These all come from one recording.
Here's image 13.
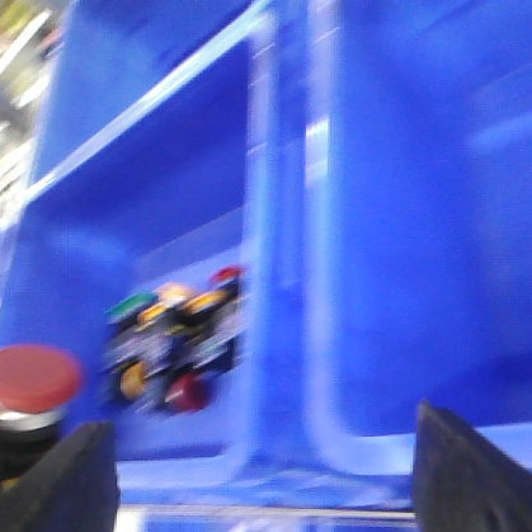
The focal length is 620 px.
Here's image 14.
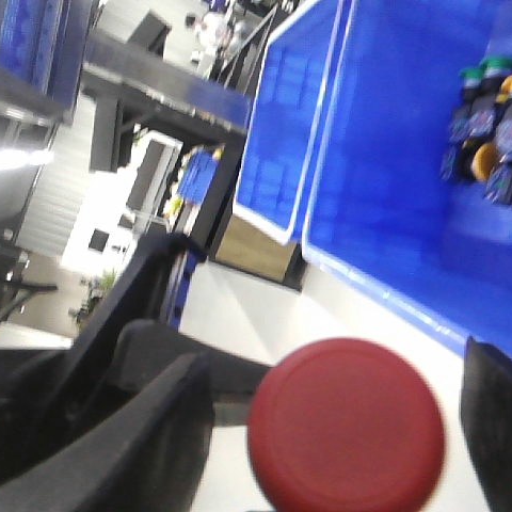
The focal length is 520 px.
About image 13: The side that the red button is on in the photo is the left.
